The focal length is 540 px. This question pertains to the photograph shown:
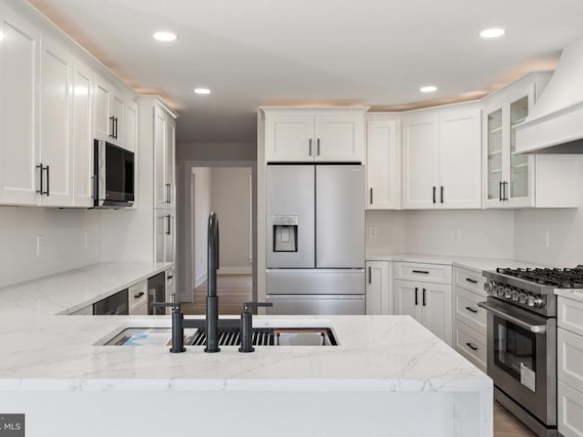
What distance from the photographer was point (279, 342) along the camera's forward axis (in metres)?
1.88

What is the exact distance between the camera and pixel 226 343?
1.83 m

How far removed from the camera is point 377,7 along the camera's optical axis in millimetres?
2796

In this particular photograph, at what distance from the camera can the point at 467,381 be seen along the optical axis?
1.31 m

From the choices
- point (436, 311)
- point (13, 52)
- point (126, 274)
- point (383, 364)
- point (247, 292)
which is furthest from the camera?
point (247, 292)

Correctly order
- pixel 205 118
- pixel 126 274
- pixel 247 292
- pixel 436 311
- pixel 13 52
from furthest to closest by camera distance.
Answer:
pixel 247 292 > pixel 205 118 > pixel 436 311 > pixel 126 274 > pixel 13 52

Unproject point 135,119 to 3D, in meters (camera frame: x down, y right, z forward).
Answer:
(-0.84, -1.32, 4.56)

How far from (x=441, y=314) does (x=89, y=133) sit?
10.7 feet

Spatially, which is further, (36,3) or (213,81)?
(213,81)

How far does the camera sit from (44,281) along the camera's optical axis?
3.24 m

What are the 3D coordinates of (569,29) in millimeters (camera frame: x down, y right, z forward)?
(-1087, 1591, 3127)

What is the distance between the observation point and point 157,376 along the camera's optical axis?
1298 millimetres

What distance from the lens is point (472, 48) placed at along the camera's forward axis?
11.4 ft

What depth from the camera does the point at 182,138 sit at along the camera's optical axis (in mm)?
7548

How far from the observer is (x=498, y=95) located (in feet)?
14.6

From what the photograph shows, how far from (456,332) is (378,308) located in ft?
2.72

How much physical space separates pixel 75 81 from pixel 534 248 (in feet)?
12.0

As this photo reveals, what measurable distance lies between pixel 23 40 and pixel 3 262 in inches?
48.6

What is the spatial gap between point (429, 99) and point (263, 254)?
2.23 meters

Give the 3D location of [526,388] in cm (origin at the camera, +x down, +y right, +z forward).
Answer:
(99, 137, 319)

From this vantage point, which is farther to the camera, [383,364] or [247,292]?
[247,292]

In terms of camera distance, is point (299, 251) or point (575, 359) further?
point (299, 251)

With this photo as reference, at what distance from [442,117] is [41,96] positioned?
3.59 meters
